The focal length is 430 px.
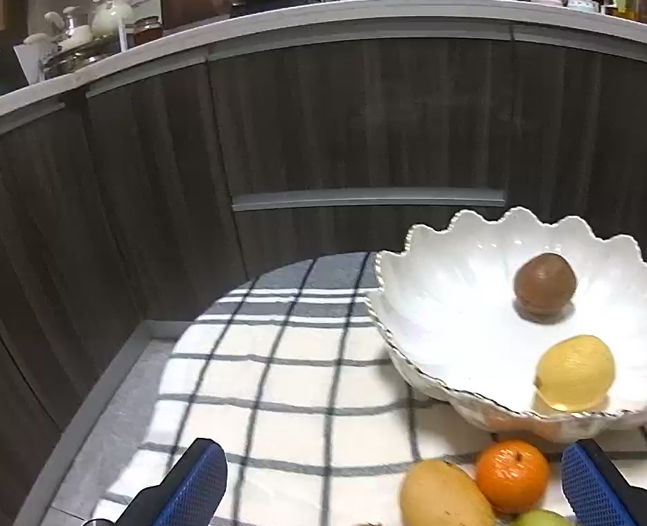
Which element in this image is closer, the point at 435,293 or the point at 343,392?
the point at 343,392

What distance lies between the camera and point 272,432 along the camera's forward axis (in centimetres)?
30.0

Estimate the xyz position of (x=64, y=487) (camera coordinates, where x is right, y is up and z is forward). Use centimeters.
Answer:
(-66.0, -50.0, 79.5)

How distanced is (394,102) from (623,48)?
1.548 ft

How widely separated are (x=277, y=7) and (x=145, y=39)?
1.854 feet

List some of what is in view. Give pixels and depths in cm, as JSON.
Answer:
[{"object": "kiwi", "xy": [545, 286], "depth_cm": 34.1}, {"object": "checked-cloth desk", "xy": [288, 407], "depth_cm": 32.2}, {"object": "mango", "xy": [446, 520], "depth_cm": 18.9}, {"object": "lemon", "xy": [576, 372], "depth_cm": 24.0}, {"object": "white bowl", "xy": [455, 296], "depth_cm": 39.8}]

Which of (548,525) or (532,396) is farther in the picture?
(532,396)

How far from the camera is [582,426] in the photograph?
195 mm

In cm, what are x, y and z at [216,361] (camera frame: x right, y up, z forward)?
(-10.1, -8.8, 38.3)

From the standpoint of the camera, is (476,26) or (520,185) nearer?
(476,26)

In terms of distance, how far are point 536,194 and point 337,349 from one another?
630mm

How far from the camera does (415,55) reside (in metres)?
0.720

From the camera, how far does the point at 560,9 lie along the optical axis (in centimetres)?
58.5

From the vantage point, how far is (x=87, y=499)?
769 mm

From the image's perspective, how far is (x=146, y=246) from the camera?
1.063 m

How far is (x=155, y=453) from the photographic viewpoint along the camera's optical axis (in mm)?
292

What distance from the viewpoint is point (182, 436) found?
12.01 inches

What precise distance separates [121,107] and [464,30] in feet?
2.464
